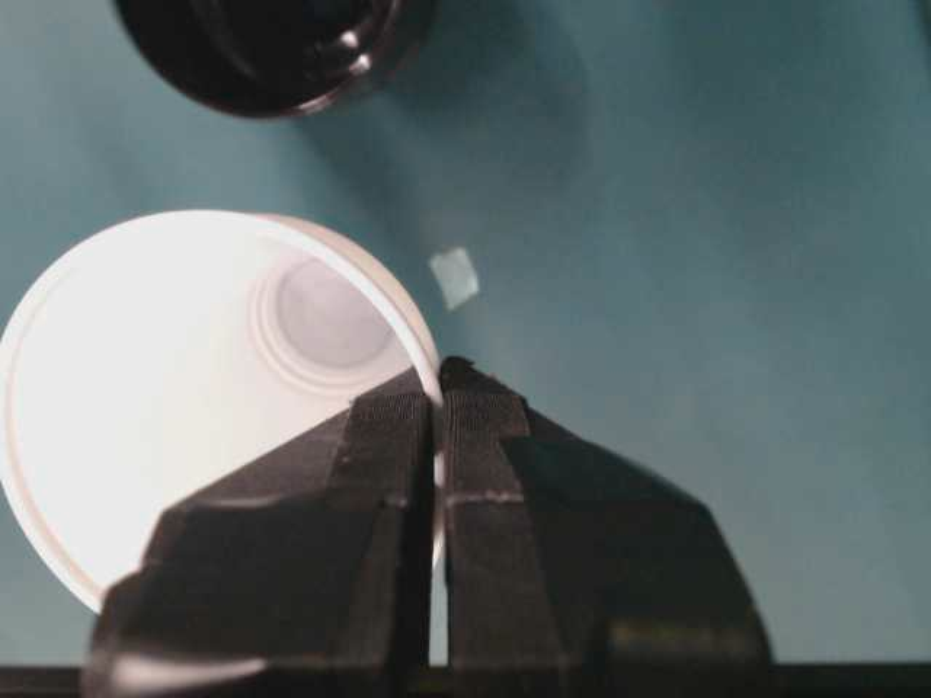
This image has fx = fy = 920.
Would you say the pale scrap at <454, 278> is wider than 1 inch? no
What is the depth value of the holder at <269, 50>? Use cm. roughly 26.6 centimetres
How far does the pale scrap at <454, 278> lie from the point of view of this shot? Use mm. roughly 296 millimetres
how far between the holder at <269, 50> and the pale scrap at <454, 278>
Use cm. roughly 8.8 centimetres
